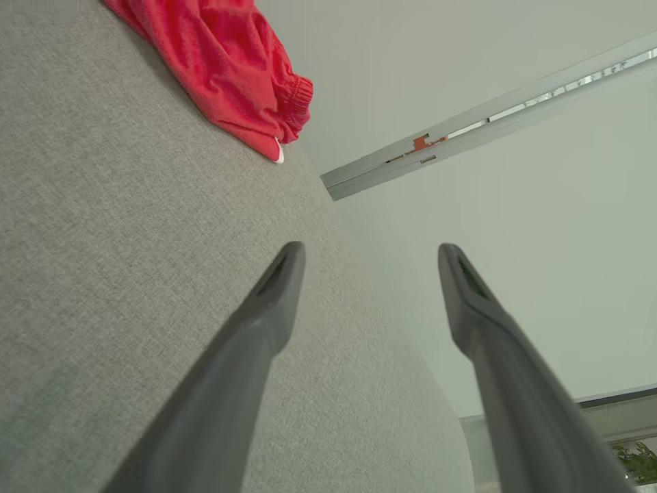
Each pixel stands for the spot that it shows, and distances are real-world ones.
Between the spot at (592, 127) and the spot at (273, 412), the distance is 29 inches.
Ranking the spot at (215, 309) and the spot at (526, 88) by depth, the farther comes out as the spot at (526, 88).
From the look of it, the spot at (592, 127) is 23 inches from the camera.
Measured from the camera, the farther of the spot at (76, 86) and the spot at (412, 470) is the spot at (412, 470).
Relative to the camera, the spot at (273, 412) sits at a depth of 9 inches.
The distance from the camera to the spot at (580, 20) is 20 inches.
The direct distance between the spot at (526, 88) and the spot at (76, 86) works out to 27 inches.
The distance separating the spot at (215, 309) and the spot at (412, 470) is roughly 13 inches.
